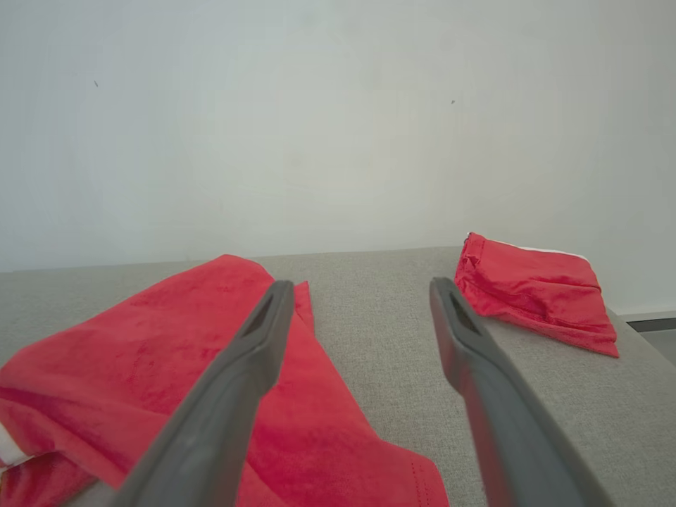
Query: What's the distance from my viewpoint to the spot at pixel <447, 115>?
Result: 587 mm
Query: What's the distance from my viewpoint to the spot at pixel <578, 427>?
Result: 232 mm
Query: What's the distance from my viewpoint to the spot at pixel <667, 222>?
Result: 647 mm
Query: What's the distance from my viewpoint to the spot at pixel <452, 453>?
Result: 223 mm
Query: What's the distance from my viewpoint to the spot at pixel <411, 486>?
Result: 192 mm
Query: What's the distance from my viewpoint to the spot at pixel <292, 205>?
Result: 655 mm
